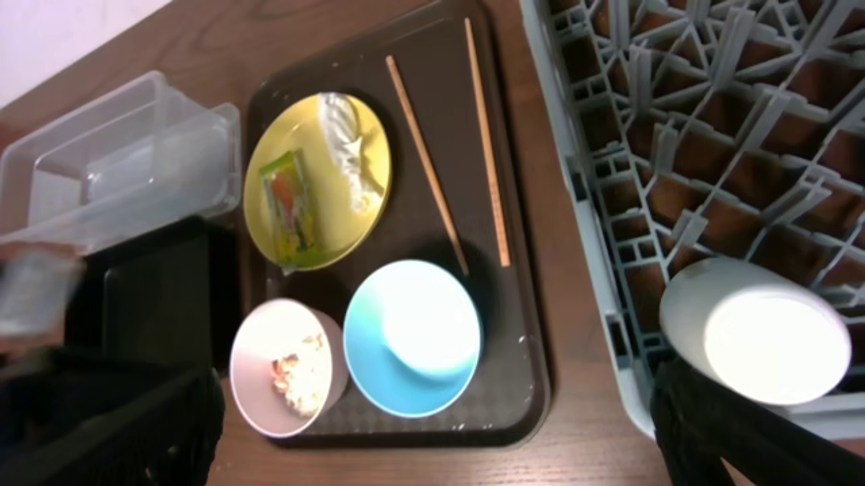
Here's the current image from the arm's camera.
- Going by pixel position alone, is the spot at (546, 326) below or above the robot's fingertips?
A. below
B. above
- B
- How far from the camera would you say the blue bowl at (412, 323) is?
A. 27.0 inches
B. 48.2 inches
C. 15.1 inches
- C
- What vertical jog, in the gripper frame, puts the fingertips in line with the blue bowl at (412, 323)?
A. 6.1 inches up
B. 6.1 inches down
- B
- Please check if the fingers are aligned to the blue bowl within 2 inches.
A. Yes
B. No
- B
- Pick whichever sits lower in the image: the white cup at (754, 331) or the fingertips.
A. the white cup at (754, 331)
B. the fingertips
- B
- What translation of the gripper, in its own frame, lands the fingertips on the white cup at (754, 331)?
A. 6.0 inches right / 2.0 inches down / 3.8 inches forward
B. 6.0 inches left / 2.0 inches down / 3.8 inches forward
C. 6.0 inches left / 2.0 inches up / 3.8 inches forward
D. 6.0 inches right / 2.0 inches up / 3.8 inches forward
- A
